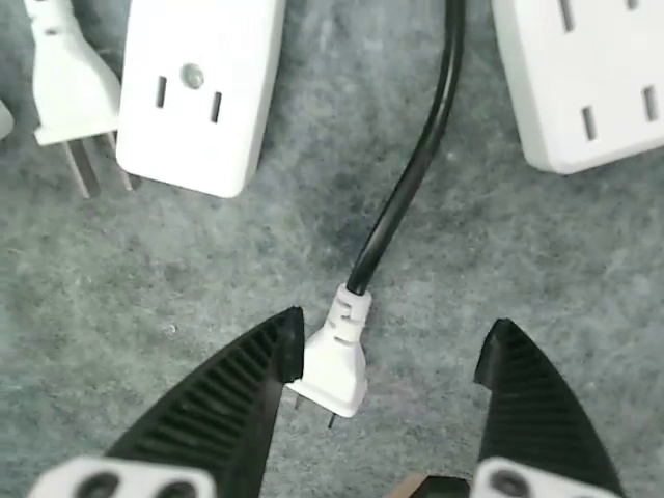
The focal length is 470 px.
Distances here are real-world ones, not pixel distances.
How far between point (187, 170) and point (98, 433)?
0.112 meters

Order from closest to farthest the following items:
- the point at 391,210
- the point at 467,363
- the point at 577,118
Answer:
the point at 577,118, the point at 391,210, the point at 467,363

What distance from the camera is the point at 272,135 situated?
12.6cm

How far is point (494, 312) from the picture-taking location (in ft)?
0.467

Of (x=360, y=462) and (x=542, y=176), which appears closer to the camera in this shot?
(x=542, y=176)

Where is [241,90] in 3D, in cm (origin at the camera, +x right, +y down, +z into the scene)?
(-2.2, -3.6, 10.6)

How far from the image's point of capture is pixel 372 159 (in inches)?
4.99

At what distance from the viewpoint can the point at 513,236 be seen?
0.436 feet

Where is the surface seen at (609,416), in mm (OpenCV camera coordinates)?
(89, 55, 155)

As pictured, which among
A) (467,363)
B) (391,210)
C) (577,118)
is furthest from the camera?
(467,363)

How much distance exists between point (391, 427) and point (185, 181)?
0.350ft

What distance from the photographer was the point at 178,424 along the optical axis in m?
0.088

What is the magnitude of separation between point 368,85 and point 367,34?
0.039 ft

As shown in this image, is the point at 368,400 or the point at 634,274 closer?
the point at 634,274

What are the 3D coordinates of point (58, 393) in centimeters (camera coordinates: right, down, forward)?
(-9.7, 5.0, 16.2)

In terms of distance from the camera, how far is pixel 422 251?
13.6 centimetres

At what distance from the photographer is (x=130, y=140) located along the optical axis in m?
0.114

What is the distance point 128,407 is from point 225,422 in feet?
0.299

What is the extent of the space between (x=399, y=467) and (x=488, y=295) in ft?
0.241

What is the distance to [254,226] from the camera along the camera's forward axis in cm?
13.6

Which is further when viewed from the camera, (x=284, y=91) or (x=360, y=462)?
(x=360, y=462)

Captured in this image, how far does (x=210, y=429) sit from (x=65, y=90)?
0.089 m

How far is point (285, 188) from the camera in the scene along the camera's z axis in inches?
5.15
